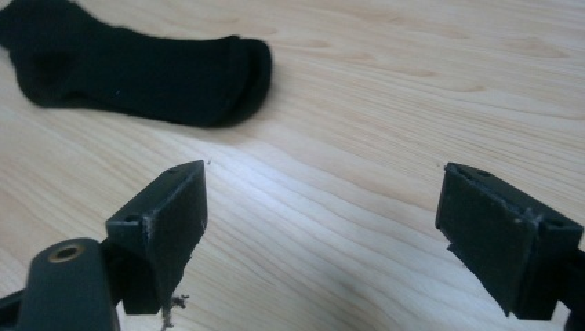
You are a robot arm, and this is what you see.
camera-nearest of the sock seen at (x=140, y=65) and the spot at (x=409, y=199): the spot at (x=409, y=199)
